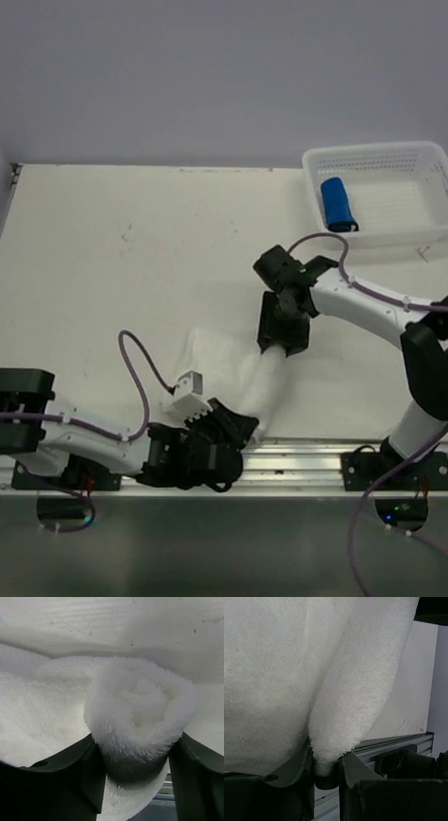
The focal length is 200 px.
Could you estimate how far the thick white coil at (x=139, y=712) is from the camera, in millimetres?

The thick white coil at (x=139, y=712) has a depth from the camera of 122 millimetres.

